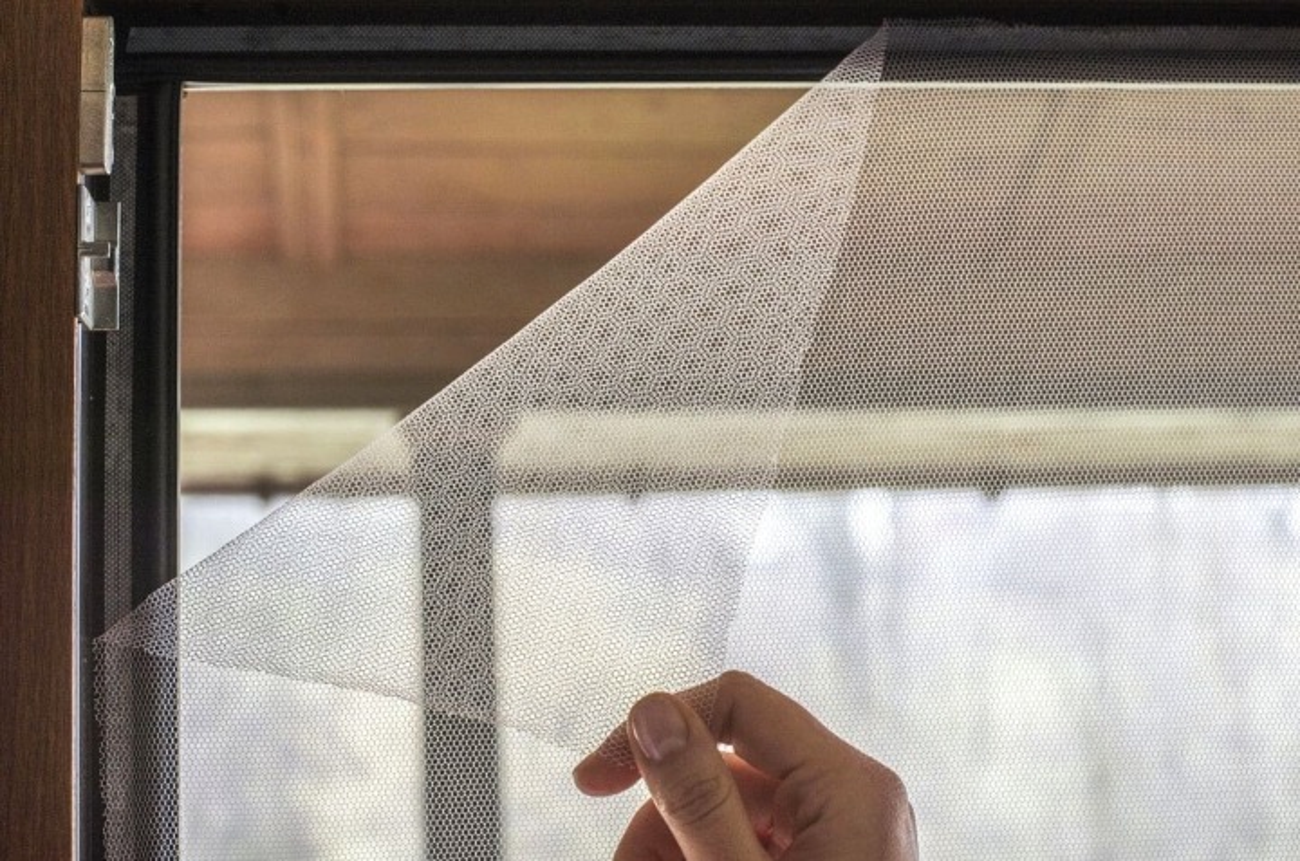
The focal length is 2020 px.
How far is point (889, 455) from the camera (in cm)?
72.9
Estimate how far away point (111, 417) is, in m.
0.720
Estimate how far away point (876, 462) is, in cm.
73.0
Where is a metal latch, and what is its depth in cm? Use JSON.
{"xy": [96, 188], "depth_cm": 71.9}
